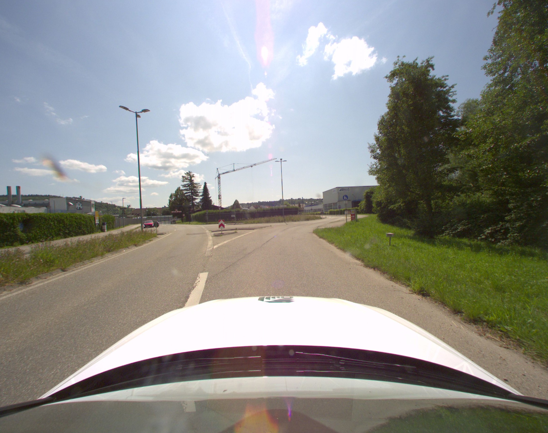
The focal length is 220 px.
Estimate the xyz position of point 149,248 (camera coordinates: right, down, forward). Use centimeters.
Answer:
(-674, 169, 1161)

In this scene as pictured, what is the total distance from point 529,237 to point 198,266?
14912mm

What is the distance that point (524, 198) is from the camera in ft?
34.5

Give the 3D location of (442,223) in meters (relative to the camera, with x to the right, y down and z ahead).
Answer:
(12.33, 0.51, 15.89)

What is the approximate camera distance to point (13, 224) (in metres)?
15.6

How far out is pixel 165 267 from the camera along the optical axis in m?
6.76

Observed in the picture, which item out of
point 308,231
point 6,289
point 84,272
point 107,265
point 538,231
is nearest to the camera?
point 6,289

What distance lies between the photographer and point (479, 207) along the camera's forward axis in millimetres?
14787

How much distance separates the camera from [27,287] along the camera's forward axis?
502 centimetres

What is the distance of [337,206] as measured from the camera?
74.3m

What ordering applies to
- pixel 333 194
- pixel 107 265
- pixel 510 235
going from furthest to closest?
1. pixel 333 194
2. pixel 510 235
3. pixel 107 265

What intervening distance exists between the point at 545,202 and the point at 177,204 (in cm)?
8074

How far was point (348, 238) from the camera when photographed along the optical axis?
1186 cm

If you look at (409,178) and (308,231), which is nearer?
(409,178)

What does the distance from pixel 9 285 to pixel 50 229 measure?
19896 mm

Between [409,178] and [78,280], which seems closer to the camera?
[78,280]

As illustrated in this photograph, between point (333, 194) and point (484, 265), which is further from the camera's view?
point (333, 194)

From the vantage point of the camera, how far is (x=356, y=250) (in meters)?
7.56

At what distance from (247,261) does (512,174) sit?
16.0 meters

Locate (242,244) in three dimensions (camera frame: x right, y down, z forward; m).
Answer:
(-1.73, 1.50, 11.92)

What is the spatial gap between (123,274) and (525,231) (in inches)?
671

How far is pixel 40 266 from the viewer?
6.20 m

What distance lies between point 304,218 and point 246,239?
23.1 meters
